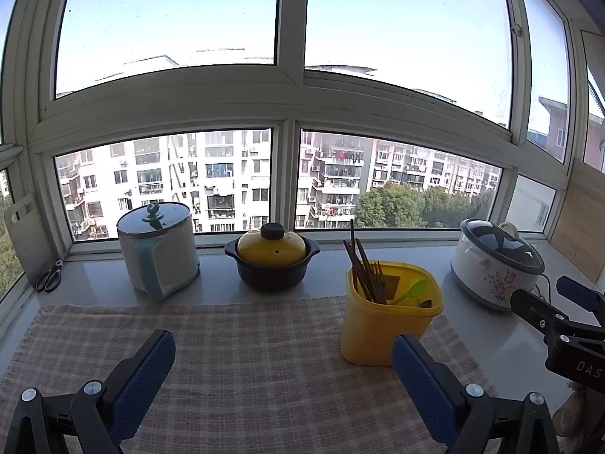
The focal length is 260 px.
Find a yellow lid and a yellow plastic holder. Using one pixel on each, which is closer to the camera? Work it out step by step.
Yellow lid: pixel (269, 246), depth ≈ 51.6 cm
Yellow plastic holder: pixel (370, 327), depth ≈ 33.3 cm
Compare the depths: 33.3 < 51.6
Answer: yellow plastic holder
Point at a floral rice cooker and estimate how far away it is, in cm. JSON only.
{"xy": [494, 263], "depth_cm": 44.4}
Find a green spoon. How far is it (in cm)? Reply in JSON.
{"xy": [418, 288], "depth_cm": 38.7}
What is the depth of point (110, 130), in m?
0.47
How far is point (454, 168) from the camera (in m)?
0.70
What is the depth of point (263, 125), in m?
0.55
